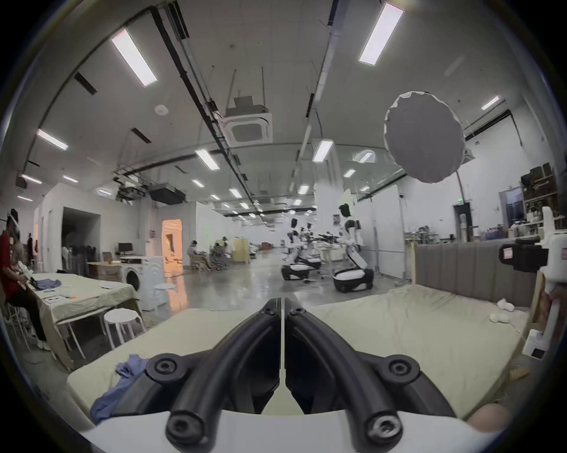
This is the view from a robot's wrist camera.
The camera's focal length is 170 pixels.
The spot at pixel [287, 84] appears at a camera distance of 369 cm.
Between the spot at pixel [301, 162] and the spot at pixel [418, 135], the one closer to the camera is the spot at pixel [418, 135].
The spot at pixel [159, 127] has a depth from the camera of 424 cm.
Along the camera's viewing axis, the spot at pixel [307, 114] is 504 cm out.
